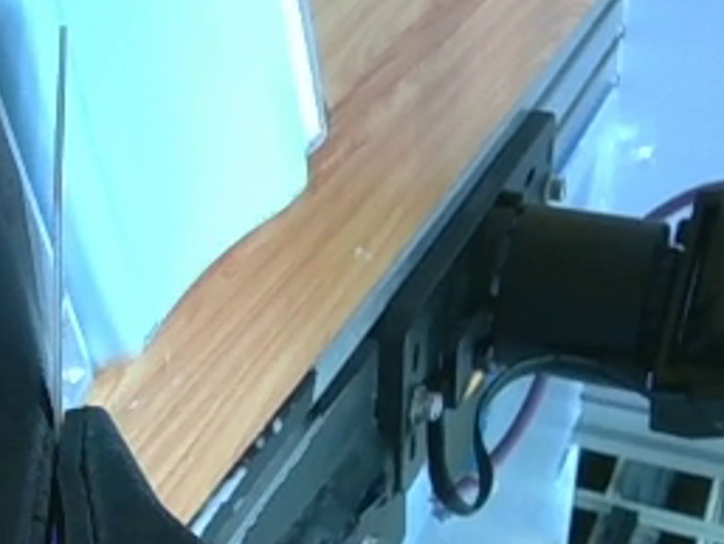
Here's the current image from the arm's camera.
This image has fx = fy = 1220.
Question: Depth reading at the spot at pixel (618, 438)? (Unit: metres) Number only.
Answer: 0.848

Question: Give me the direct distance from the spot at pixel (331, 410) to the spot at pixel (643, 102). (Unit: metres) Number only.
Answer: 0.461

Question: Does the spot at pixel (311, 317) appear deeper in the image than the spot at pixel (607, 503)?
Answer: No.

Question: Please tell me the depth of the spot at pixel (331, 410) as seen from the camera. (Unit: metres) Number only.
Answer: 0.364

Question: I'm wondering how far the spot at pixel (618, 438) is from the spot at pixel (353, 15). (Unit: metres) Number only.
Answer: 0.577

Question: What is the distance between the camera and the spot at pixel (457, 125)? (Unit: metres) Number only.
Answer: 0.437

Question: From the camera, how far is the spot at pixel (353, 15)? (Unit: metres) Number only.
Answer: 0.322

